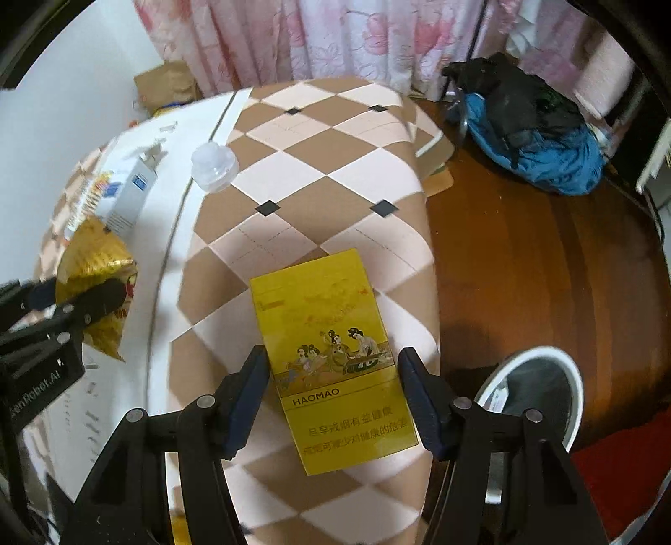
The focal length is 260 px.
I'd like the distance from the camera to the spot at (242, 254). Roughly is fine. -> roughly 0.15 m
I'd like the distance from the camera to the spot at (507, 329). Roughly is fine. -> roughly 0.54 m
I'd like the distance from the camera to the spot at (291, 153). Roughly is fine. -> roughly 0.18 m
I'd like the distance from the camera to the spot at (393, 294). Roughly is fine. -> roughly 0.15 m
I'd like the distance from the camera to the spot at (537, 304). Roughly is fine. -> roughly 0.55 m
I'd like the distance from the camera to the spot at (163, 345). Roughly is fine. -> roughly 0.14 m
